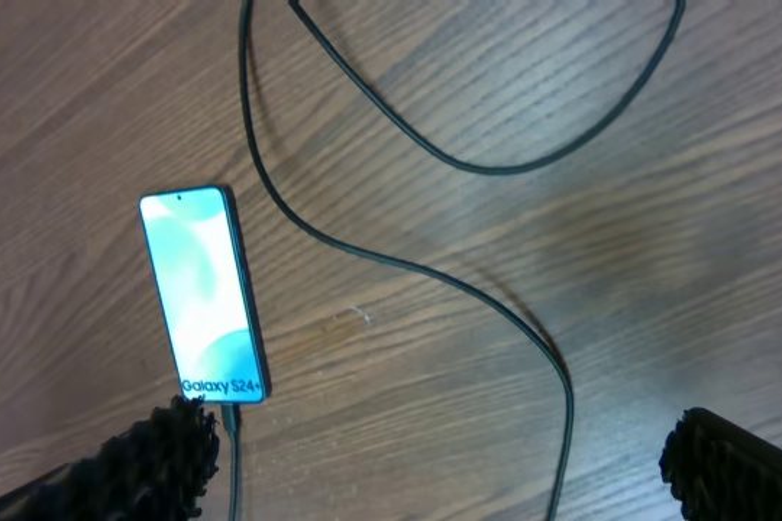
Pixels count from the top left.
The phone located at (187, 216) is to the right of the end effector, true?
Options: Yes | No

No

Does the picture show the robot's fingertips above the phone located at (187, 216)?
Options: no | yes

no

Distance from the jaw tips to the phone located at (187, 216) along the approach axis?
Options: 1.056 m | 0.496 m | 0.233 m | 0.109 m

0.233 m

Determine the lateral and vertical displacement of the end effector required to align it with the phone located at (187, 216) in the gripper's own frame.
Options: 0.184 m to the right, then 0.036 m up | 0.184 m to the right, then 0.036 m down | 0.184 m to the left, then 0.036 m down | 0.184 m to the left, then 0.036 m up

0.184 m to the left, then 0.036 m down

